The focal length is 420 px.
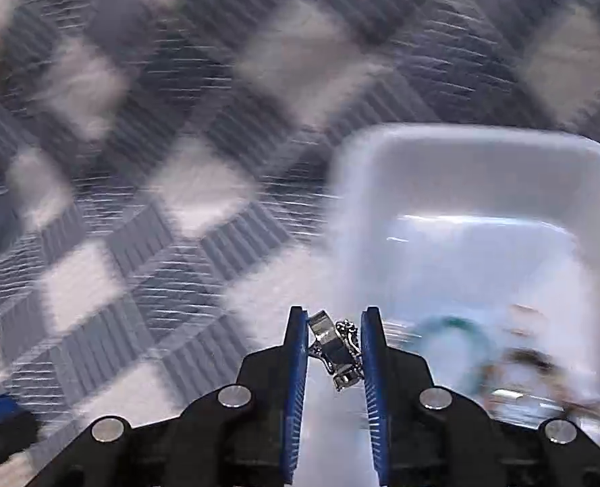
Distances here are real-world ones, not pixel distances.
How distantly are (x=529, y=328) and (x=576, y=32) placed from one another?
0.217 metres

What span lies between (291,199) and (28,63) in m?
0.284

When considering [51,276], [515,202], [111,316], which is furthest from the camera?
[51,276]

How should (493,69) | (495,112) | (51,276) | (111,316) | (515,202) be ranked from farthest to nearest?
(51,276) > (111,316) > (515,202) > (495,112) > (493,69)

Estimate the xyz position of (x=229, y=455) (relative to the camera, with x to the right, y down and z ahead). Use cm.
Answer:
(-1.4, 4.0, 7.0)

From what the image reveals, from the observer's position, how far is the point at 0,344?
0.318m

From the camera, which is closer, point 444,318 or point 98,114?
point 444,318

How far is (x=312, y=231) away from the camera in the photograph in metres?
0.329

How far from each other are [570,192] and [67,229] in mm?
463

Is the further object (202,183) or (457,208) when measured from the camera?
(202,183)

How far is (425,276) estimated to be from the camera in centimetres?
29.2

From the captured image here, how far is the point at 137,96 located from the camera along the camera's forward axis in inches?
12.46

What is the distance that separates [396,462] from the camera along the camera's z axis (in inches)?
2.68

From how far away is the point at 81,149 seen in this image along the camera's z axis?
359 millimetres

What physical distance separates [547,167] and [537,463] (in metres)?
0.263

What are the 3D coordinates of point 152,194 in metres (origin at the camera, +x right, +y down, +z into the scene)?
(-0.141, -0.045, 0.378)

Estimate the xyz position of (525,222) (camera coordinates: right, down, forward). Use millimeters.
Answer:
(179, -15, 296)

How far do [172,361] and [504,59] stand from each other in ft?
1.063

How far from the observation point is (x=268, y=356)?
9.8cm

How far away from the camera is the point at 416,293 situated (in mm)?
286

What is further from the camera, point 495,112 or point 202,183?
point 202,183

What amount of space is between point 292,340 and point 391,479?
4.6cm

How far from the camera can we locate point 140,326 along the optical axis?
31.0cm
